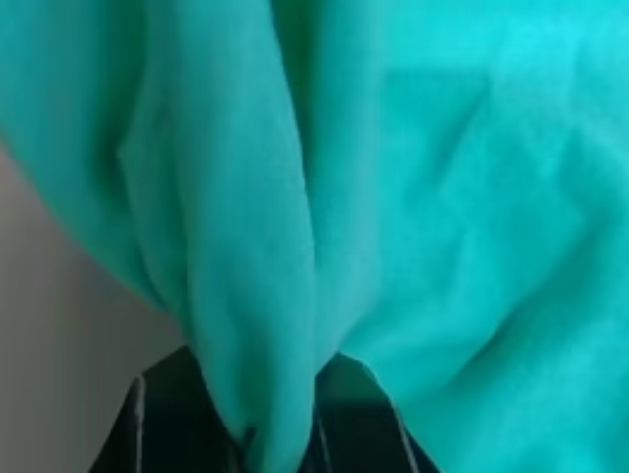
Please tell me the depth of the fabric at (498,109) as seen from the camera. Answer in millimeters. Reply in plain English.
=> 116 millimeters, roughly.
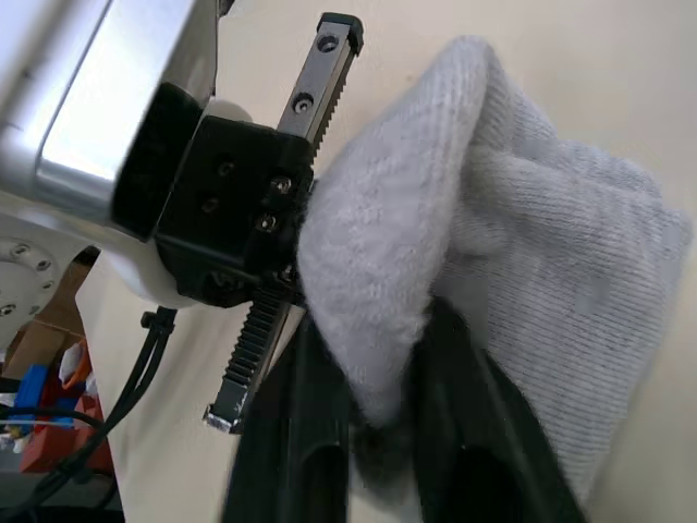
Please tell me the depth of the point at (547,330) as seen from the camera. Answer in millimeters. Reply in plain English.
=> 87 millimeters, roughly.
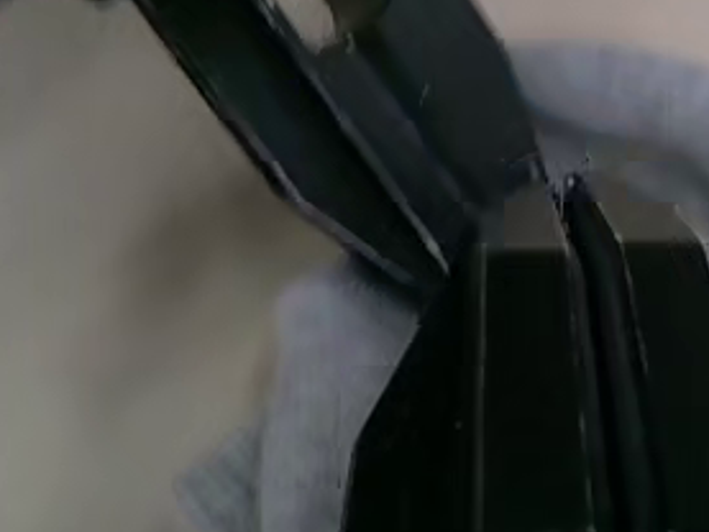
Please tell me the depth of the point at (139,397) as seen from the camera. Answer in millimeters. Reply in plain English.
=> 145 millimeters, roughly.
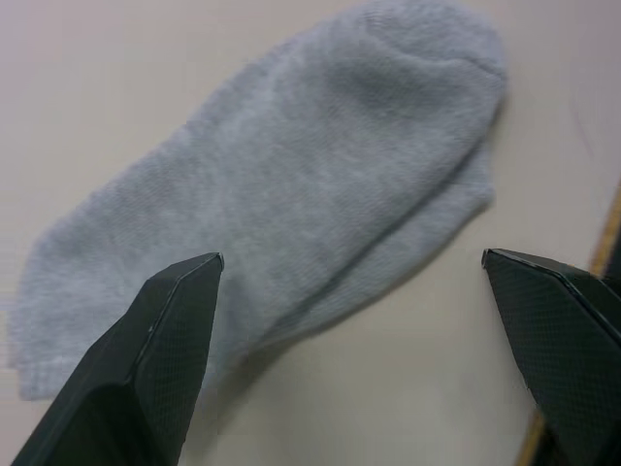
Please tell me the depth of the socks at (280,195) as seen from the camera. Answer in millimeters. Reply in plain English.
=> 114 millimeters, roughly.
